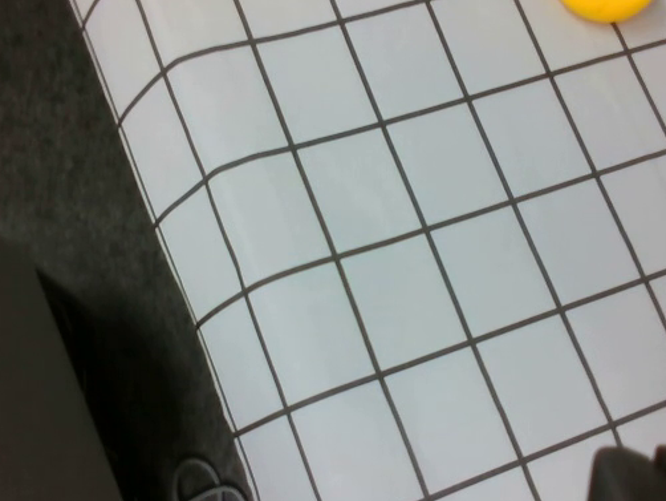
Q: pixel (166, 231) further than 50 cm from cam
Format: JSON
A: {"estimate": false}
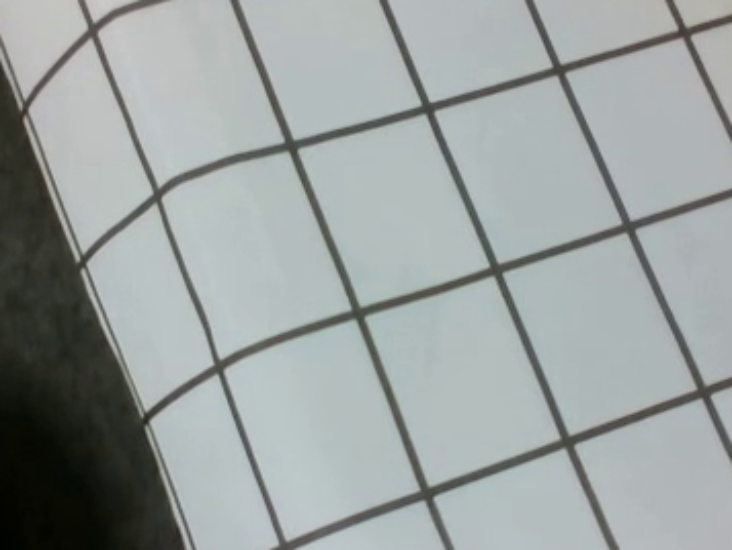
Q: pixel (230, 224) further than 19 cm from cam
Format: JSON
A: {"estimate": true}
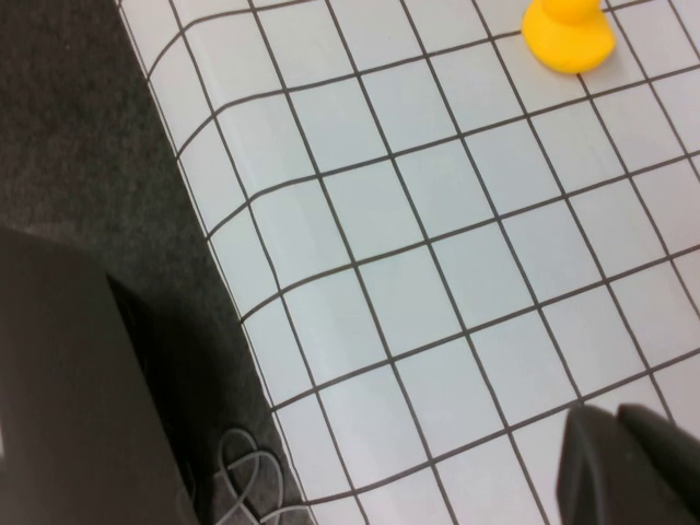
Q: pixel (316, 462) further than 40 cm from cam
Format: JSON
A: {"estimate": false}
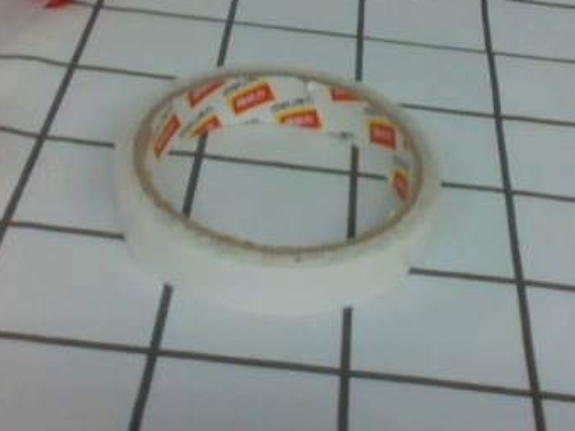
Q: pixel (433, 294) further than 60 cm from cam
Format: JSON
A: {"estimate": false}
